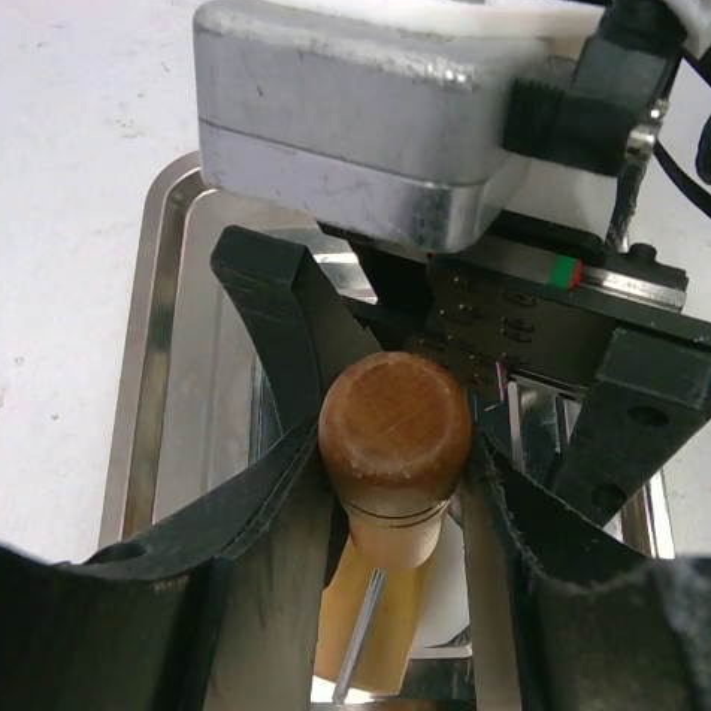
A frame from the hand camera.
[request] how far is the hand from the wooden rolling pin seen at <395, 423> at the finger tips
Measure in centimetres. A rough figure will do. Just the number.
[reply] 4
